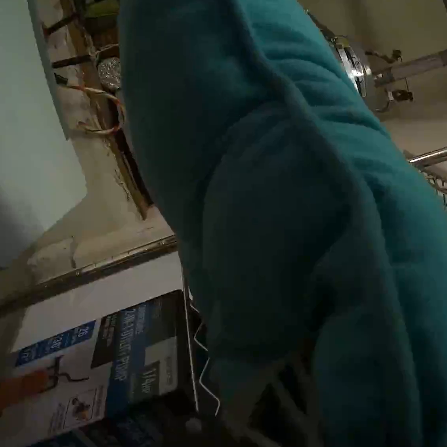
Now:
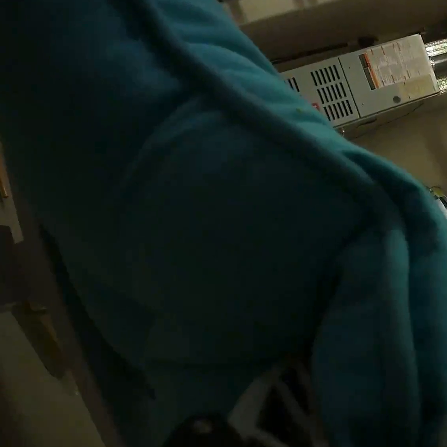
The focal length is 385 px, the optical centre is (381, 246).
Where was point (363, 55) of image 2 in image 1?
out of view
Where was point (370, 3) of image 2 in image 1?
out of view
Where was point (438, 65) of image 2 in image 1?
out of view
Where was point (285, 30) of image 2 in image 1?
out of view
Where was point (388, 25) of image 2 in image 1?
out of view
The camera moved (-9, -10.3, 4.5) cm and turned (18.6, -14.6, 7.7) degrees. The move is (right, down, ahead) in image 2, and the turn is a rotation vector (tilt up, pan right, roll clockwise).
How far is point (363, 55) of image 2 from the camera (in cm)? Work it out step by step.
In image 1: out of view, so can't triangulate
Depth by eye ≈ 194.6 cm
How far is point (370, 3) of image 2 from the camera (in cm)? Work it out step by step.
In image 1: out of view, so can't triangulate
Depth by eye ≈ 203.0 cm
